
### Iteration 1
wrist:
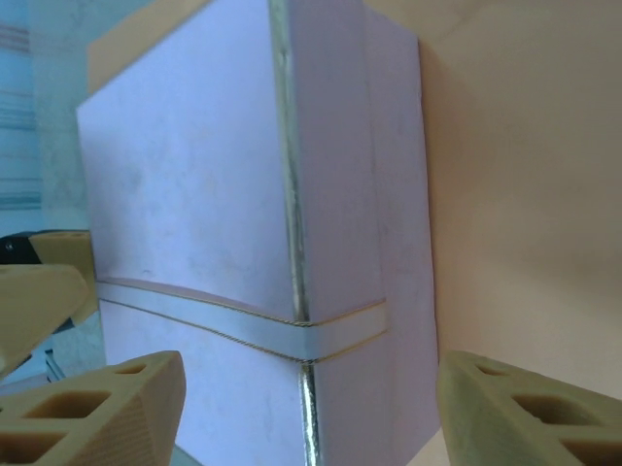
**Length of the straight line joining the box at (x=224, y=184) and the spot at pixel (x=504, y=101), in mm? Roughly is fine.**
Estimated: 90 millimeters.

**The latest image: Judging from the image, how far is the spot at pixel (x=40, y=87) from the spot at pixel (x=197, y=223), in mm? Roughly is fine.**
I'd say 520 millimeters.

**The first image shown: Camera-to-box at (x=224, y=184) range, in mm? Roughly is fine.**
I'd estimate 105 millimeters.


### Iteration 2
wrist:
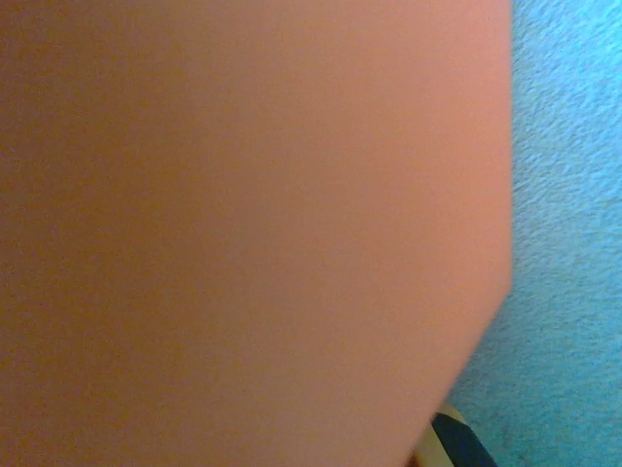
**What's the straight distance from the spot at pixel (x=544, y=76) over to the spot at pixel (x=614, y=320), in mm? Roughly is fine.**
About 35 millimeters.

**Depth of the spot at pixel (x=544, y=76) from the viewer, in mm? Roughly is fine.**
The depth is 53 millimeters.


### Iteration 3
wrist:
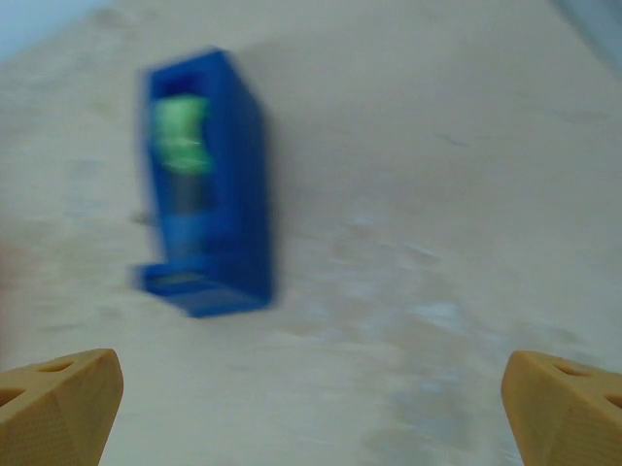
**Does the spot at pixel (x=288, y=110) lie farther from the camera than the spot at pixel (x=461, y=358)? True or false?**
True.

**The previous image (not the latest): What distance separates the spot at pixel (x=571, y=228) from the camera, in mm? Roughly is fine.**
The camera is 54 millimeters from the spot at pixel (x=571, y=228).

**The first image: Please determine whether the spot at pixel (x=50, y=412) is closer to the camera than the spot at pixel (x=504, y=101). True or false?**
True.

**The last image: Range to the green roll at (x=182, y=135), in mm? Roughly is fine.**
Estimated at 204 millimeters.

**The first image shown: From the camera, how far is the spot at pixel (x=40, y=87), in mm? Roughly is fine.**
Close to 491 millimeters.

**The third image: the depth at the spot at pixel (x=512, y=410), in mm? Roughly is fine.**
The camera is 90 millimeters from the spot at pixel (x=512, y=410).

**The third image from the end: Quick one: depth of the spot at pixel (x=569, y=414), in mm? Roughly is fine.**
68 millimeters, roughly.

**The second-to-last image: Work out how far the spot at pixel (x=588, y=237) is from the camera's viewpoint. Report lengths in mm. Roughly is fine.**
Estimated at 52 millimeters.

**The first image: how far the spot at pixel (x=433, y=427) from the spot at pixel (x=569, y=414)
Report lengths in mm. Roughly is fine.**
Roughly 75 millimeters in a straight line.

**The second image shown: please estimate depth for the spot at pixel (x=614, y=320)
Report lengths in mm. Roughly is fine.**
52 millimeters or so.

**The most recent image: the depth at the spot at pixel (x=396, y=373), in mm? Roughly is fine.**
207 millimeters, roughly.

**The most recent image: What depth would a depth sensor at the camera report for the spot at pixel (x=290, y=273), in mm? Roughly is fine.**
242 millimeters from the camera.

